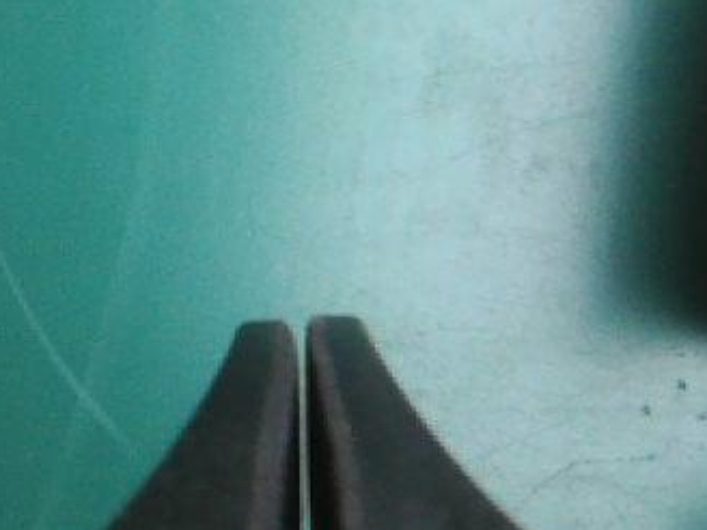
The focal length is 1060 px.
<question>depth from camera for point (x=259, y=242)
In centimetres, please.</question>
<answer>It's 32.5 centimetres away.</answer>
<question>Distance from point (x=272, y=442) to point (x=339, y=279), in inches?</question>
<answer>Best guess: 9.2 inches.</answer>
